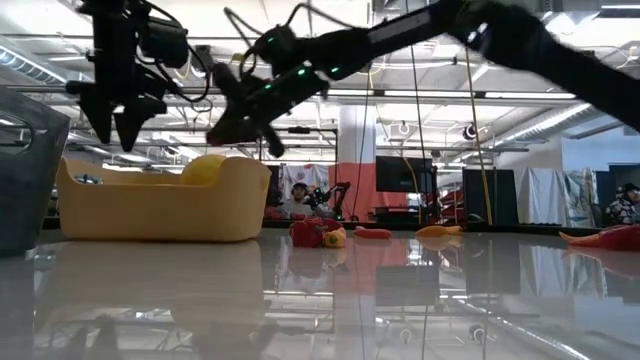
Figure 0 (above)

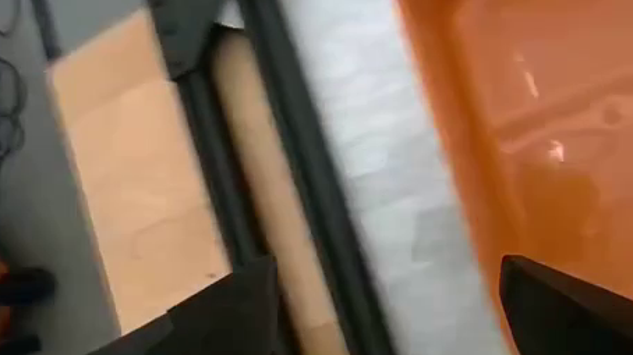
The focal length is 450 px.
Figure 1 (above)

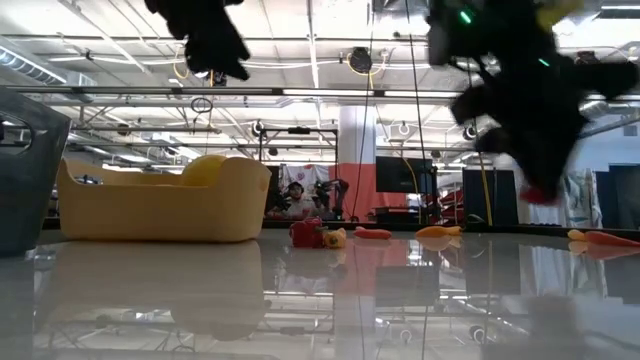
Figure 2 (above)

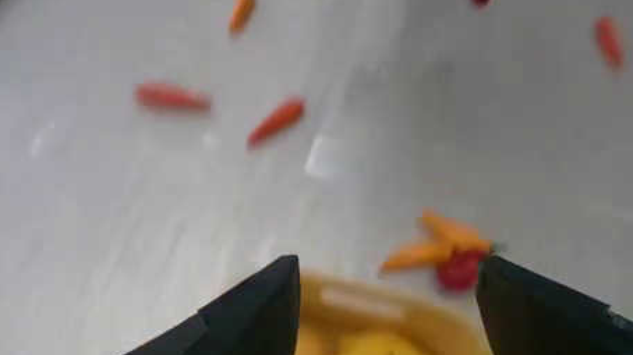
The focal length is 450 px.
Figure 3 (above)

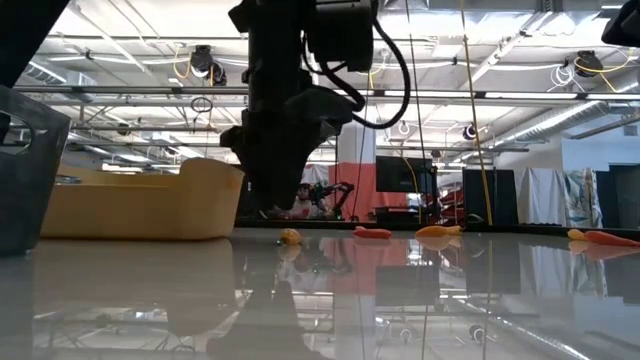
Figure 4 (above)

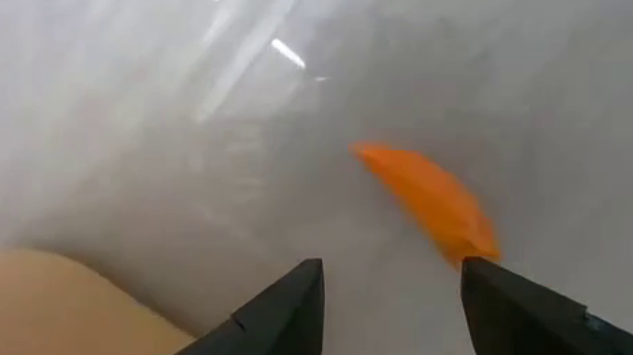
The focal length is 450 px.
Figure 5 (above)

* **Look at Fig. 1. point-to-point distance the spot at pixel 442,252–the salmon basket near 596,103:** 11 cm
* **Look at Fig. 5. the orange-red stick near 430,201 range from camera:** 13 cm
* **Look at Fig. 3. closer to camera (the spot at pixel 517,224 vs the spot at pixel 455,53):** the spot at pixel 517,224
